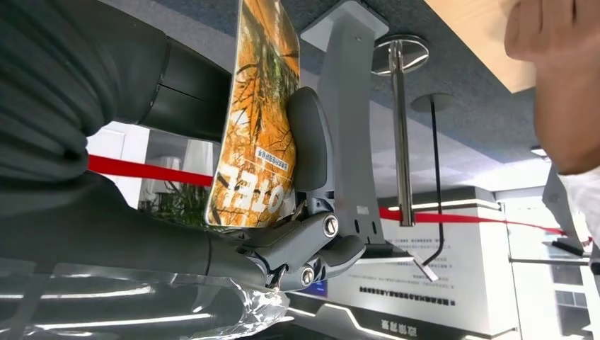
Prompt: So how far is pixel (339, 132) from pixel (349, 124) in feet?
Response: 0.3 feet

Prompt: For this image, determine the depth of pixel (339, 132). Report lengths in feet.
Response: 4.5 feet

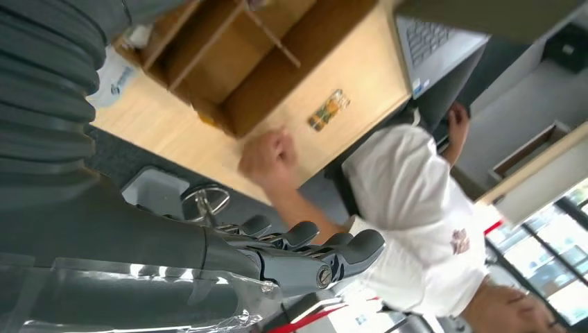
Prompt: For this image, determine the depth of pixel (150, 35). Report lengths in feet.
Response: 1.0 feet

